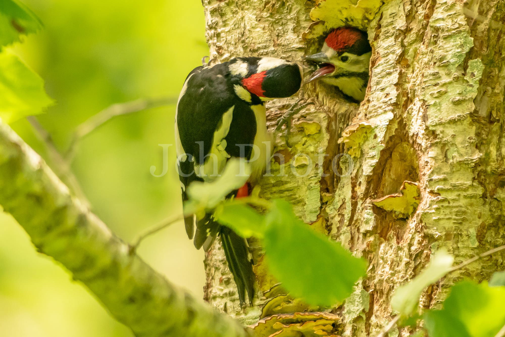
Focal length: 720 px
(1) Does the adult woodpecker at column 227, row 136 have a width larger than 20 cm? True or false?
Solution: False
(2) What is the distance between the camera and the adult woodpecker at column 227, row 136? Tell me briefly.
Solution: Its depth is about 54.9 cm.
